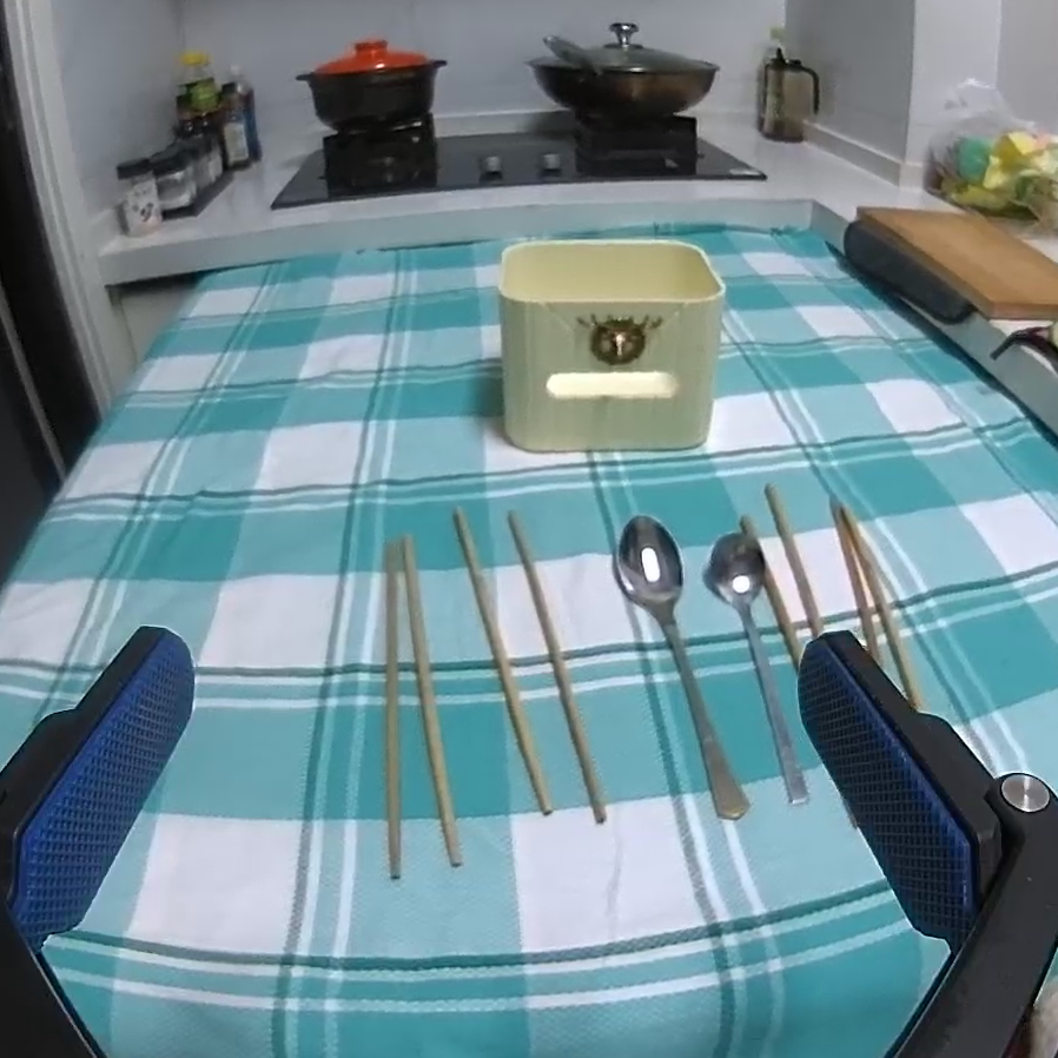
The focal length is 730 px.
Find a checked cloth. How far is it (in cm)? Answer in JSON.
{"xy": [663, 986], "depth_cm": 22.3}
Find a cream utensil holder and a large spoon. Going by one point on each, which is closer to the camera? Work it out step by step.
Cream utensil holder: pixel (612, 326), depth: about 49.1 cm
Large spoon: pixel (645, 555), depth: about 42.4 cm
Depths: 42.4 < 49.1
Closer to the camera: large spoon
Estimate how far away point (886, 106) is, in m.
1.020
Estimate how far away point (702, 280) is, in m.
0.547
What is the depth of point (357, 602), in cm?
43.0
